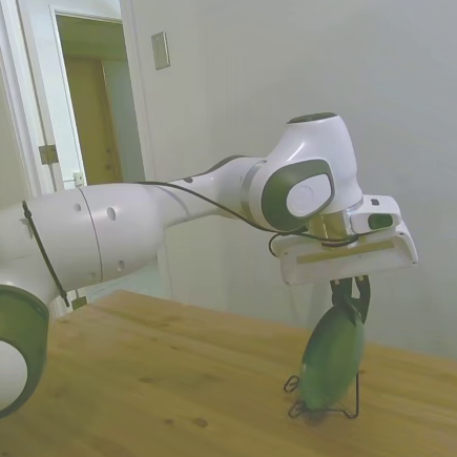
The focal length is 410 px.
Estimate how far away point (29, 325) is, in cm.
37.1
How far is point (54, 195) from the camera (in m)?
0.431
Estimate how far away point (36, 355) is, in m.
0.370
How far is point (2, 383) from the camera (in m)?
0.347
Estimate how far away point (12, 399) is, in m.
0.359
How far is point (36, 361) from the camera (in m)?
0.369
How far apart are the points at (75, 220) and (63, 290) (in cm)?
7.8
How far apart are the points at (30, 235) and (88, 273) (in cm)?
6.9
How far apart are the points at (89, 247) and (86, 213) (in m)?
0.034
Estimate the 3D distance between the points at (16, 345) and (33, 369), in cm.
2.9
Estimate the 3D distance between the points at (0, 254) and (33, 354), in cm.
10.1
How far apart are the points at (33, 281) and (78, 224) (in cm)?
7.0
